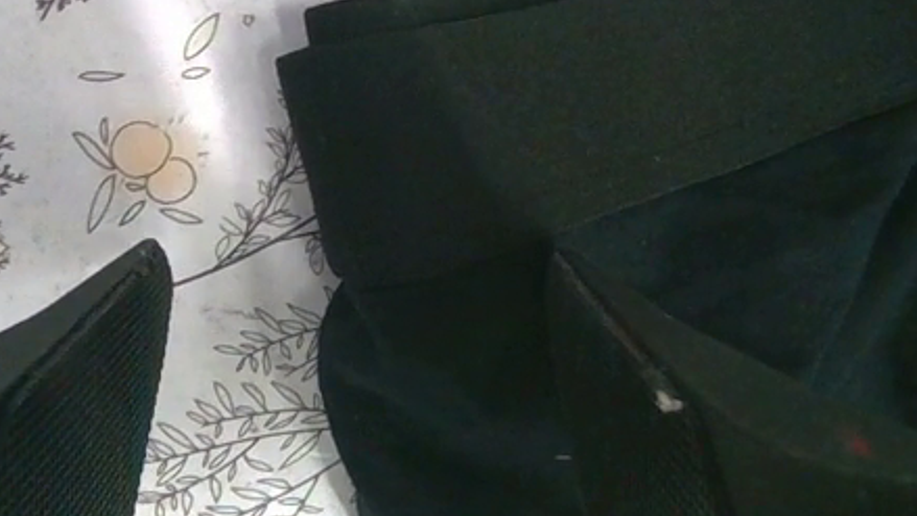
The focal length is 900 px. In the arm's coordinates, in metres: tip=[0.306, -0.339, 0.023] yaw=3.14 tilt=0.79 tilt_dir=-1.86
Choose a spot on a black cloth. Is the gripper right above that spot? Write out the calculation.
Black cloth: at (778, 97)
Spot straight below the gripper: (360, 261)
Gap right in the image ~ 0.076 m
Gap up in the image ~ 0.027 m
Image right, in the arm's axes = (cos(yaw), sin(yaw)) = (cos(3.14), sin(3.14)) = (-1.000, 0.002)
Image up, in the arm's axes = (-sin(yaw), cos(yaw)) = (-0.002, -1.000)
Move = gap right * image right + gap up * image up = 0.076 * (-1.000, 0.002) + 0.027 * (-0.002, -1.000) = (-0.076, -0.027) m
Goal = tip + move = (0.306, -0.339) + (-0.076, -0.027) = (0.230, -0.366) m
Distance to move = sqrt((-0.076)**2 + (-0.027)**2) = 0.081 m
Lined up (within 0.02 m)? 0.081 >= 0.02, so no
